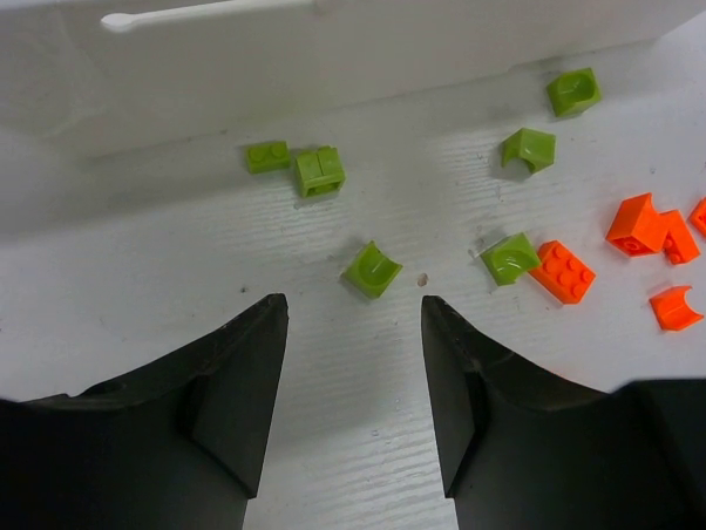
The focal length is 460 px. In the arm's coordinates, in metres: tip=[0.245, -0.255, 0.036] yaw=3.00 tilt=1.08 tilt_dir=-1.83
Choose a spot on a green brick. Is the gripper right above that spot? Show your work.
Green brick: pixel (371, 271)
Going straight down, the gripper lands at: (346, 310)
Gap right in the picture ~ 0.008 m
Gap up in the picture ~ 0.013 m
Picture right, in the arm's axes = (cos(yaw), sin(yaw)) = (cos(3.00), sin(3.00)) = (-0.990, 0.141)
Picture up, in the arm's axes = (-sin(yaw), cos(yaw)) = (-0.141, -0.990)
Move = gap right * picture right + gap up * picture up = 0.008 * (-0.990, 0.141) + 0.013 * (-0.141, -0.990) = (-0.010, -0.012) m
Goal = tip + move = (0.245, -0.255) + (-0.010, -0.012) = (0.235, -0.267) m
Length of the move = sqrt((-0.010)**2 + (-0.012)**2) = 0.016 m
Lined up (within 0.02 m)? 0.016 < 0.02, so yes
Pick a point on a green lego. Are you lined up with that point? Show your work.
Green lego: pixel (575, 93)
Going straight down, the gripper lands at: (346, 310)
Gap right in the picture ~ 0.100 m
Gap up in the picture ~ 0.097 m
Picture right, in the arm's axes = (cos(yaw), sin(yaw)) = (cos(3.00), sin(3.00)) = (-0.990, 0.141)
Picture up, in the arm's axes = (-sin(yaw), cos(yaw)) = (-0.141, -0.990)
Move = gap right * picture right + gap up * picture up = 0.100 * (-0.990, 0.141) + 0.097 * (-0.141, -0.990) = (-0.113, -0.082) m
Goal = tip + move = (0.245, -0.255) + (-0.113, -0.082) = (0.132, -0.337) m
Length of the move = sqrt((-0.113)**2 + (-0.082)**2) = 0.140 m
Lined up (within 0.02 m)? 0.140 >= 0.02, so no
